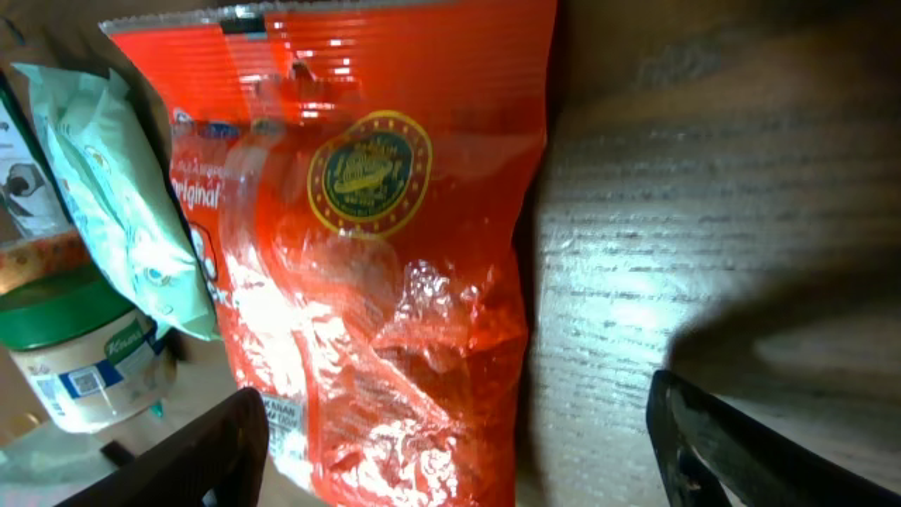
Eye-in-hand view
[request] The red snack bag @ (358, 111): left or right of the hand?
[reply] Left.
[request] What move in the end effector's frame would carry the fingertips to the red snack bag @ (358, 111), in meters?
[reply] Left: 0.019 meters; up: 0.057 meters; forward: 0.032 meters.
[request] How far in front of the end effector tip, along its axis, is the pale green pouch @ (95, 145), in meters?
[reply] Around 0.104 meters.
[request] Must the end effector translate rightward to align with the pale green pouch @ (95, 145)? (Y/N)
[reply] N.
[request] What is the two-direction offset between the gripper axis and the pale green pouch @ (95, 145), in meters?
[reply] Left: 0.137 meters; up: 0.035 meters.
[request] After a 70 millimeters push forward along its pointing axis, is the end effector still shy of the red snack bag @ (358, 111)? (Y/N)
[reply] N.
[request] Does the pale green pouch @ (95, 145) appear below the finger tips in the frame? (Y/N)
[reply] N.
